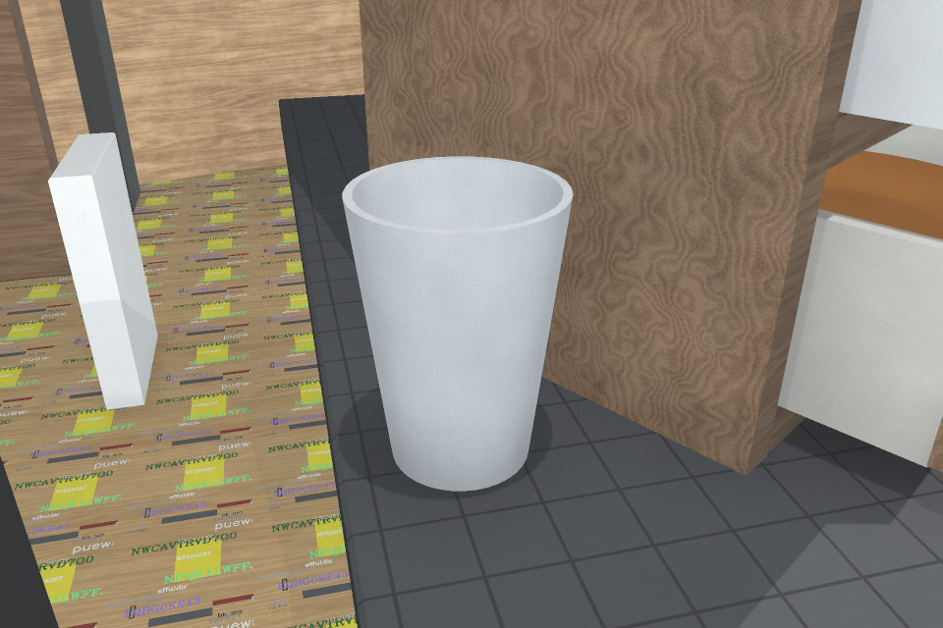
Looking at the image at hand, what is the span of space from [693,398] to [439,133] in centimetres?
15.2

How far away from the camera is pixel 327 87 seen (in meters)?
3.327

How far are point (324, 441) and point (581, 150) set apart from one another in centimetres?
147.3

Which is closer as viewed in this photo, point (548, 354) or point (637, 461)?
point (637, 461)

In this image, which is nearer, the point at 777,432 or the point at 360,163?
the point at 777,432

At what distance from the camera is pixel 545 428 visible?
31.9 cm

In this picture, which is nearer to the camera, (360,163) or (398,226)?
(398,226)

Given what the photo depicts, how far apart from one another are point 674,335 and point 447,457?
0.306 feet

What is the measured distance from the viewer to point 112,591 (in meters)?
1.332

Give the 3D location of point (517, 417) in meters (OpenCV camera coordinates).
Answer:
(0.016, 0.035, 0.277)

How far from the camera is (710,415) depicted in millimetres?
295

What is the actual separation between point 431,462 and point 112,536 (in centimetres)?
136.5

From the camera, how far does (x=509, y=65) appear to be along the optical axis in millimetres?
306

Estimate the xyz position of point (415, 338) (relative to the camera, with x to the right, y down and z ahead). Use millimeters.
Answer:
(-18, 7, 252)

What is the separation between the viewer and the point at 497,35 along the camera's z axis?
1.002 ft

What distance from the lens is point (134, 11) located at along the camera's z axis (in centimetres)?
288.9

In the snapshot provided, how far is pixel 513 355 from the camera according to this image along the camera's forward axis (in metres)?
0.259

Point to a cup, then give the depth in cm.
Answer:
(459, 307), 24.3 cm
